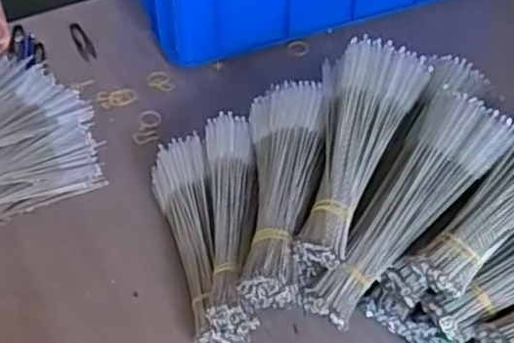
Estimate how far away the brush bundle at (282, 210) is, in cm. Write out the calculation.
Edges: (289, 83), (276, 307)
Real span ≈ 22.3 cm
Span in pixels = √((289 − 276)² + (307 − 83)²) = 224 px
Focal length ≈ 690 px
Distance from the camera = focal length × real span ÷ span in pixels = 690 × 22.3 ÷ 224 = 68.7 cm
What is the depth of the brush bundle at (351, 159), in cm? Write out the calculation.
Edges: (404, 47), (299, 266)
Real span ≈ 23.4 cm
Span in pixels = √((404 − 299)² + (266 − 47)²) = 243 px
Distance from the camera = focal length × real span ÷ span in pixels = 690 × 23.4 ÷ 243 = 66.4 cm
